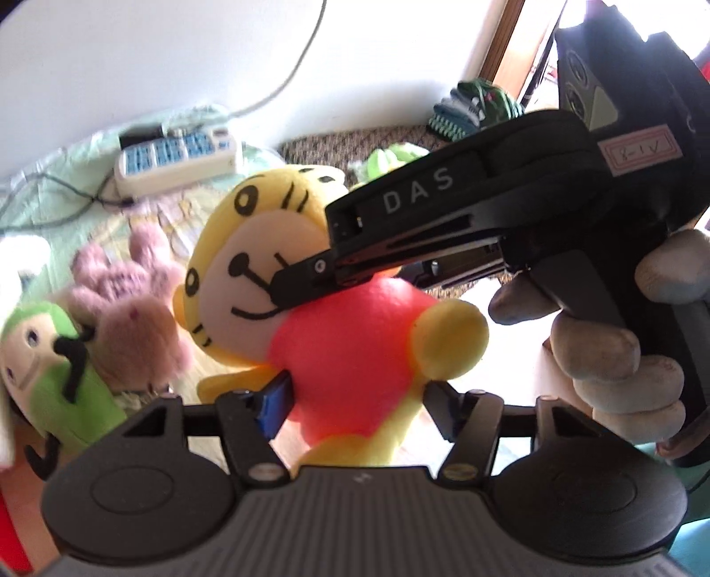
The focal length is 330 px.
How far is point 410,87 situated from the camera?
0.842 meters

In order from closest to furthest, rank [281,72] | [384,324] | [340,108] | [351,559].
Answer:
1. [351,559]
2. [384,324]
3. [281,72]
4. [340,108]

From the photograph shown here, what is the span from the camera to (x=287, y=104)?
0.655 m

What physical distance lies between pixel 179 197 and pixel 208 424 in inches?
13.57

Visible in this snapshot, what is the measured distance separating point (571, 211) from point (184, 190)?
399 millimetres

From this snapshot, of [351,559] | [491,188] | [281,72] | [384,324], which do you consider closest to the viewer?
[351,559]

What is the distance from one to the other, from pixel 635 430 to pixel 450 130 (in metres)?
1.026

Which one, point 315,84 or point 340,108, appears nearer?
point 315,84

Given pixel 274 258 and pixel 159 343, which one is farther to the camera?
pixel 159 343

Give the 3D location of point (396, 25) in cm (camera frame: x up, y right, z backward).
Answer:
(69.3, 8.0, -63.7)

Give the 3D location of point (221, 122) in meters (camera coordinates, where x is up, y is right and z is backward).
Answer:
(0.292, -0.244, -0.467)

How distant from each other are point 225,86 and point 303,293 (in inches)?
24.74

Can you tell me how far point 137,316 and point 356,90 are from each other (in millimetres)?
796

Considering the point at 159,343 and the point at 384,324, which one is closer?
the point at 384,324

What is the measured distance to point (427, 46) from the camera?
29.45 inches

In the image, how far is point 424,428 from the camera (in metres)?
0.234

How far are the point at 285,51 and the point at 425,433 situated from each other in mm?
724

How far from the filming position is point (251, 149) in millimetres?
425

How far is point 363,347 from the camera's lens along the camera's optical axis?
12.5cm

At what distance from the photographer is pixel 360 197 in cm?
8.5

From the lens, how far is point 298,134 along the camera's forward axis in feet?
2.433

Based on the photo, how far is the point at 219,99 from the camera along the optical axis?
0.533 metres

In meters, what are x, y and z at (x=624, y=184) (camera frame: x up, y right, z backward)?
(0.032, 0.076, -0.071)
